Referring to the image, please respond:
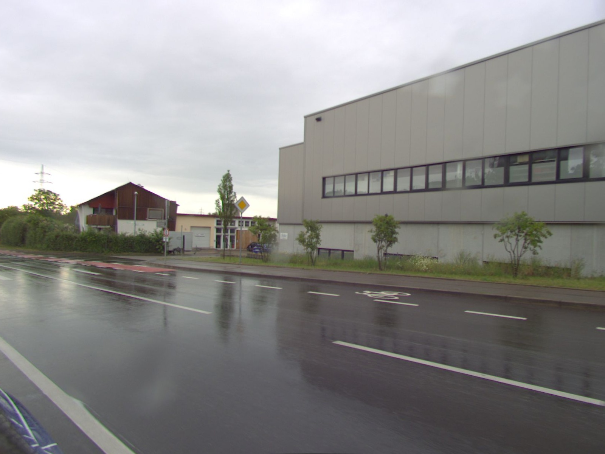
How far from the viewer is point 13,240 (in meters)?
47.2

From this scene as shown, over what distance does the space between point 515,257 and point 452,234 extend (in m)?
4.04

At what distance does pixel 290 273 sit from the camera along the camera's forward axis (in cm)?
1341

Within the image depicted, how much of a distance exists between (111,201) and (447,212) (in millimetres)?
50666

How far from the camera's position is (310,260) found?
807 inches

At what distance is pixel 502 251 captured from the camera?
16.4 m

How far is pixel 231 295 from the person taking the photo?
29.0 meters

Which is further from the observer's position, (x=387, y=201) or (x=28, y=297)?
(x=387, y=201)

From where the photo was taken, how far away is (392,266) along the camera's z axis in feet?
52.3

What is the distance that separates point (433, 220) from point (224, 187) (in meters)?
16.6

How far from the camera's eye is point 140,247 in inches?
1566

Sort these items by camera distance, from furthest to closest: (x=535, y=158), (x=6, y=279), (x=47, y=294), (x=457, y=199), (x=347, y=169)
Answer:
(x=347, y=169), (x=457, y=199), (x=535, y=158), (x=6, y=279), (x=47, y=294)

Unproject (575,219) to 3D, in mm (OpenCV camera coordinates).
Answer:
(10589, -299, 14190)

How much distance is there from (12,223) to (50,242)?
43.3 ft

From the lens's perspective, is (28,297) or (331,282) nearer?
(28,297)

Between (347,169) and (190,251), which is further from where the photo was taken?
(190,251)

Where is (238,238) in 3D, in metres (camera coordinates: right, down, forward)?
(-9.60, 1.73, 57.85)

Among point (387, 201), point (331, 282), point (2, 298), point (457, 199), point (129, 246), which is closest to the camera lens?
point (2, 298)

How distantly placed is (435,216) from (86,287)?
15263 millimetres

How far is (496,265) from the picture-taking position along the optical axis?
14970mm

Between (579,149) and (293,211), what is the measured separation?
24890 millimetres

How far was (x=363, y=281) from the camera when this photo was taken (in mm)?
10847

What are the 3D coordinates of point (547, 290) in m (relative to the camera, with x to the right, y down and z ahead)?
(5.74, 1.44, 8.59)
